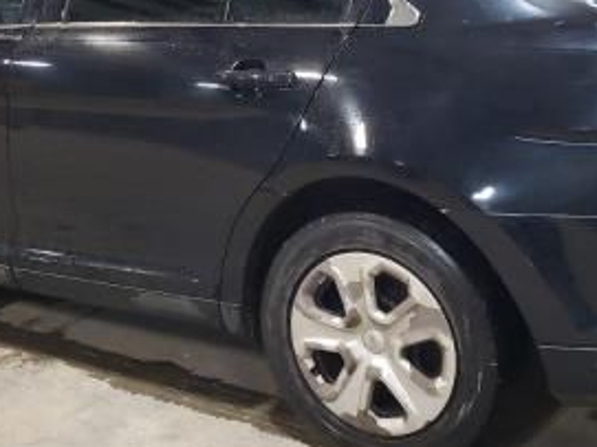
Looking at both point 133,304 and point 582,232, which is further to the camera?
point 133,304

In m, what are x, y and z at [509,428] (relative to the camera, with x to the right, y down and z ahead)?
(0.58, 0.56, 3.02)

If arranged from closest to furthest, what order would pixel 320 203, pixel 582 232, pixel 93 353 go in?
1. pixel 582 232
2. pixel 320 203
3. pixel 93 353

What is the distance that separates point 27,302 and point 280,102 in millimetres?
1758

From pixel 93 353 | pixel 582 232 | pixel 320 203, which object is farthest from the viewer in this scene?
pixel 93 353

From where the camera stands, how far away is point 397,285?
105 inches

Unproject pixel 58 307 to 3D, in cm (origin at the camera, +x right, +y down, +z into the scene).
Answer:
(-88, 30, 402)

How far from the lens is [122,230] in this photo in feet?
10.3

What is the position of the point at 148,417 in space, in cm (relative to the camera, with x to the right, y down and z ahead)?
(-43, 56, 317)

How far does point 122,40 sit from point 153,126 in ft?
0.92

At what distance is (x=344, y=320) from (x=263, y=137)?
506 millimetres

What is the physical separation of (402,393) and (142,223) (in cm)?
90

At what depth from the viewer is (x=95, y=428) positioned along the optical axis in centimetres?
311

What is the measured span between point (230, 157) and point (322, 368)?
0.60 m

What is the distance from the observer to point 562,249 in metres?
2.39

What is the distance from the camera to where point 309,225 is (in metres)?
2.77

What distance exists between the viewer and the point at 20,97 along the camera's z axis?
10.6 ft

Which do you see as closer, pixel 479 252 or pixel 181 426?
pixel 479 252

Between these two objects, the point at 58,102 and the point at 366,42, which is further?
the point at 58,102

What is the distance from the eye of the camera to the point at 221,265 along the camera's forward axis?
296 centimetres

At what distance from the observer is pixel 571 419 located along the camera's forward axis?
306 centimetres

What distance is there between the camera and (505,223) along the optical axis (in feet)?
7.94

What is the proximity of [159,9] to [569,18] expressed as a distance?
1.19m
